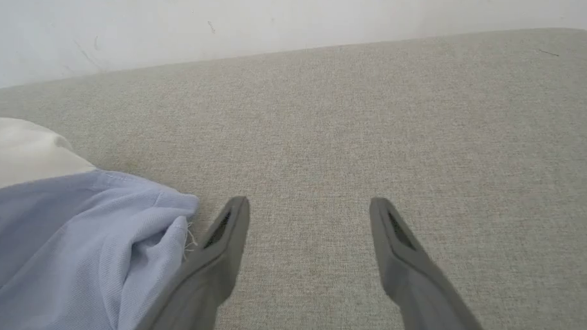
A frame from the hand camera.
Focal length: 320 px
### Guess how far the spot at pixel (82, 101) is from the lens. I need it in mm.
401 mm

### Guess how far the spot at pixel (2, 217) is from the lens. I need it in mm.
207 mm

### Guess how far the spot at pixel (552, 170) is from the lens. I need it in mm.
216 mm

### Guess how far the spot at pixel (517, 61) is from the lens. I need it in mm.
324 mm

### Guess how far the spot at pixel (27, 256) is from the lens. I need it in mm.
212 mm

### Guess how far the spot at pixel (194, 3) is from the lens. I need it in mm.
522 mm

